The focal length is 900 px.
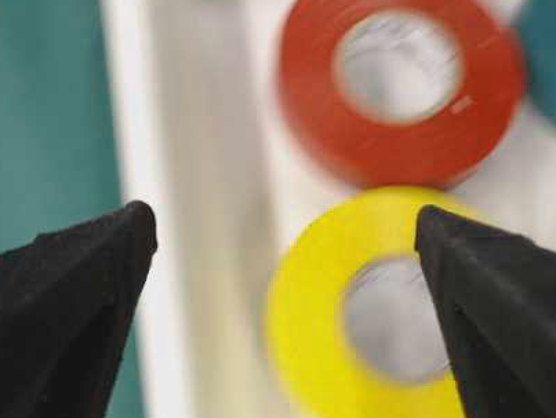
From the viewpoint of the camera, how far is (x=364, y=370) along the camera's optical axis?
237 mm

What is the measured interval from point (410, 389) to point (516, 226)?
68 millimetres

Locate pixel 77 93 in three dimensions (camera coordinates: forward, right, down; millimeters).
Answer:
(276, -61, -35)

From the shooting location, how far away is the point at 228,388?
24.8cm

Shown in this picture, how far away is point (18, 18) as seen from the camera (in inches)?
11.08

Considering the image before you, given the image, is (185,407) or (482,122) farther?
(482,122)

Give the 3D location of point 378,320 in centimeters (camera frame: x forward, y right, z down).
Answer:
(25.7, 2.9, 3.2)

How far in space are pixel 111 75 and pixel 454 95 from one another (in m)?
0.105

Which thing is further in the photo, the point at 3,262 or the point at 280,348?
the point at 280,348

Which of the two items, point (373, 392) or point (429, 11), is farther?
point (429, 11)

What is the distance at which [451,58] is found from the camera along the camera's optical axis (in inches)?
10.57

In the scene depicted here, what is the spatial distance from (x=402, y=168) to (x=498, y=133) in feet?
0.104

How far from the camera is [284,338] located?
0.783ft

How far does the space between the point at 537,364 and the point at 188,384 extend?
127mm

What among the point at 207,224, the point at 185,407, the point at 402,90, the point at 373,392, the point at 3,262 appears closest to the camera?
the point at 3,262

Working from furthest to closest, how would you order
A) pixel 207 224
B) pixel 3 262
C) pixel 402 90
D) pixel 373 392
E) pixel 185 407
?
pixel 402 90 > pixel 207 224 > pixel 373 392 > pixel 185 407 > pixel 3 262

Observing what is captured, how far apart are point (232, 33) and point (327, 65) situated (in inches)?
1.53

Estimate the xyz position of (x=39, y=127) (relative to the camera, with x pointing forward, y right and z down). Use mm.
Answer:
(272, -72, -25)

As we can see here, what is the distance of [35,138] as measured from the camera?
271mm

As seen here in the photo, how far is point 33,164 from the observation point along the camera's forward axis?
0.882 ft

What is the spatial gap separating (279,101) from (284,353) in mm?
75

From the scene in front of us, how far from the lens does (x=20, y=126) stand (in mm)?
272

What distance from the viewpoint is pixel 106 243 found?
0.127 meters
